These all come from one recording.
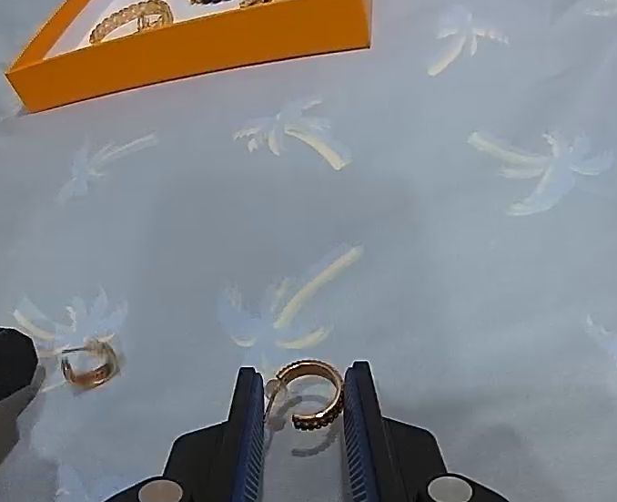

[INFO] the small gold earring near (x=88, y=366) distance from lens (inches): 6.6
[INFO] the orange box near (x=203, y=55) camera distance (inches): 10.3
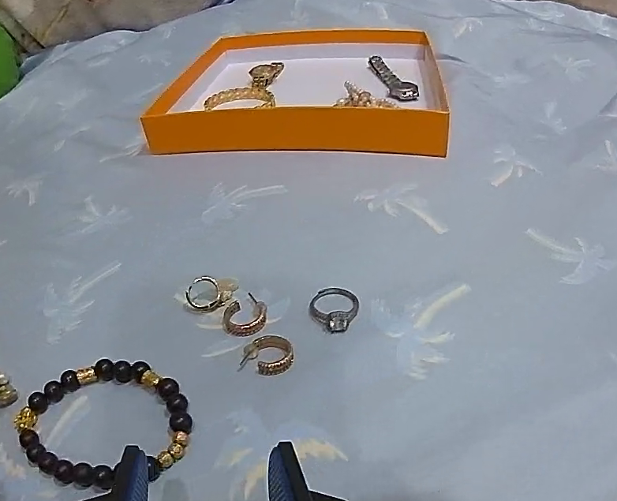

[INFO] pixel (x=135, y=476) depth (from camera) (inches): 3.7
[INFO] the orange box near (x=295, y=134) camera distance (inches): 12.3
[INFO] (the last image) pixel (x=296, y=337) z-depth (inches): 7.5
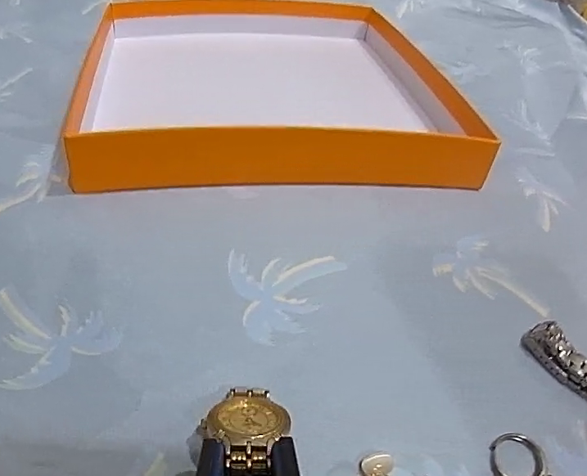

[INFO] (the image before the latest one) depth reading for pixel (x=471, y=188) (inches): 10.8
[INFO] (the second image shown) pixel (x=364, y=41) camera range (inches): 17.9
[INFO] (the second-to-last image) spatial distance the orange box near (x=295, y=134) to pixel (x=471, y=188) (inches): 4.5
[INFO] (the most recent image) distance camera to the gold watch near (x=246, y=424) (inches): 5.0
